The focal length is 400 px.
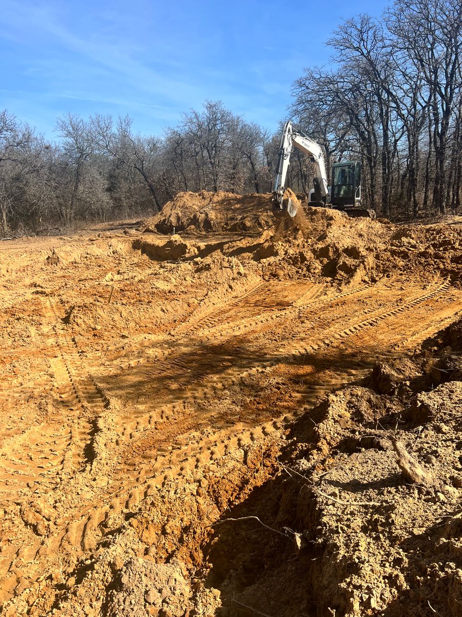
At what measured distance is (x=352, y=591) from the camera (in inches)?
83.0

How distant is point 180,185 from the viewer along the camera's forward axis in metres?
34.3

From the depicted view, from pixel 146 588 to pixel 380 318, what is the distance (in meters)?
6.59

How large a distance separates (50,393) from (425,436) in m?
5.19

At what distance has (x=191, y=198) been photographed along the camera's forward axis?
2378 cm

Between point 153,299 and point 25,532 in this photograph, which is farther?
point 153,299

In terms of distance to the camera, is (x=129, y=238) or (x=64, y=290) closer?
(x=64, y=290)

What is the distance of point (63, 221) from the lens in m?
28.8

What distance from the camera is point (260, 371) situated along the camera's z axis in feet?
20.6

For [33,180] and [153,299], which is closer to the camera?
[153,299]

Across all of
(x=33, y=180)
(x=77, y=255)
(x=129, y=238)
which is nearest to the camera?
(x=77, y=255)

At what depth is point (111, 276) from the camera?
39.4 ft

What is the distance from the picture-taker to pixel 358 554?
7.59 ft

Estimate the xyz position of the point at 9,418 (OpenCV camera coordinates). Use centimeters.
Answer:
(-307, 152, 559)

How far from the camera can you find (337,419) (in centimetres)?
432

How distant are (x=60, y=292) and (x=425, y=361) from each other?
29.1ft

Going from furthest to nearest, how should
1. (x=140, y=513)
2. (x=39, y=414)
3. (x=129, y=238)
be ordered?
(x=129, y=238)
(x=39, y=414)
(x=140, y=513)

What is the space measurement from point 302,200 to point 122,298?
16.5 m

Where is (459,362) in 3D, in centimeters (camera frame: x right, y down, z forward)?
(275, 65, 486)

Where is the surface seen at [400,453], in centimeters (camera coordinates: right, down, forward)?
(118, 101, 281)

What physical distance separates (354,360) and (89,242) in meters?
15.1

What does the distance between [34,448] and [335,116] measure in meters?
23.4

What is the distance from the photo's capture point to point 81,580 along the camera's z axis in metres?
2.90
